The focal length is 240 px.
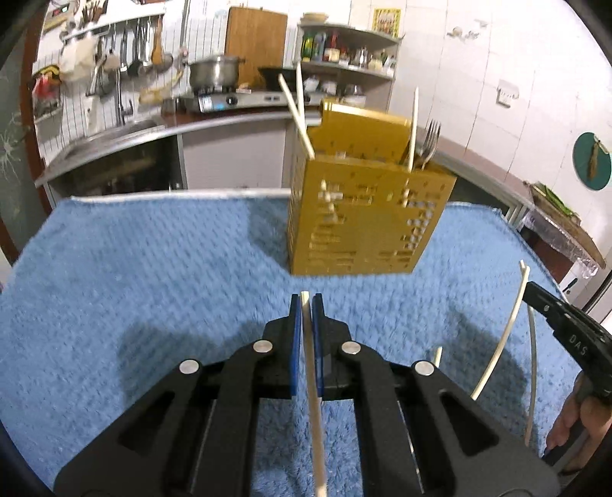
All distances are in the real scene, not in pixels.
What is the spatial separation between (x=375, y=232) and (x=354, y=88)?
174.5 centimetres

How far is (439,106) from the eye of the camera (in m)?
1.21

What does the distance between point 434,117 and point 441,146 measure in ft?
1.79

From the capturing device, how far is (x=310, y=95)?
107.3 cm

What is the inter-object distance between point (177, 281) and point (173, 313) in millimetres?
40

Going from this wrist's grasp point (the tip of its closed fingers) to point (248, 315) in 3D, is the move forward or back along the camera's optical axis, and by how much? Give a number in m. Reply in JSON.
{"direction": "forward", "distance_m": 0.072}

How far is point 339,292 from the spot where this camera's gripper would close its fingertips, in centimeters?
11.3

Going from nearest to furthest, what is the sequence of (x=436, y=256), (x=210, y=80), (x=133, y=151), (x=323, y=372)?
(x=323, y=372) < (x=436, y=256) < (x=133, y=151) < (x=210, y=80)

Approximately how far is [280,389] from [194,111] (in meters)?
1.10

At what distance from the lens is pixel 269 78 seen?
3.424 feet

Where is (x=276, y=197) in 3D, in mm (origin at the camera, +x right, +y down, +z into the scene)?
(-45, -72, 359)

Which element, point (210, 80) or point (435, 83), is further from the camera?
point (435, 83)

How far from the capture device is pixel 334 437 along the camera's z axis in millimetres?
128

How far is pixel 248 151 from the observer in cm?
104.3

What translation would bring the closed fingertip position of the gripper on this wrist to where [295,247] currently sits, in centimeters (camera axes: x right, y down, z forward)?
(-0.9, -3.1, 9.3)

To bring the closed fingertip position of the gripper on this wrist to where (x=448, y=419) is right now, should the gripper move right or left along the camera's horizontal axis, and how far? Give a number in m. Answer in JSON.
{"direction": "right", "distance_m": 0.037}

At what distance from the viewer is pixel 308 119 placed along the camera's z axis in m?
1.08

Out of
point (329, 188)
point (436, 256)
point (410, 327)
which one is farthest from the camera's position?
point (436, 256)

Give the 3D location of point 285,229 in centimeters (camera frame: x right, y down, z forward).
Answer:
(-2.6, -1.8, 30.5)

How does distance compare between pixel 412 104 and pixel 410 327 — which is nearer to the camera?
pixel 410 327

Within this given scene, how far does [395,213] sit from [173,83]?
4.609 feet

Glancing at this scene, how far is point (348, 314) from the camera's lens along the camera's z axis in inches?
8.56

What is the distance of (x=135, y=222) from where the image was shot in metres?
0.28

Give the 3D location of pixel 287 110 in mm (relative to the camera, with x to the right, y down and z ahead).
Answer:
(-89, -636, 995)

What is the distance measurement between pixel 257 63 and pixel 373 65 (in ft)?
2.56

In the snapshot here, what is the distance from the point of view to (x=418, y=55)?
111.0 centimetres

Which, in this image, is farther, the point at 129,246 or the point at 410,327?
the point at 129,246
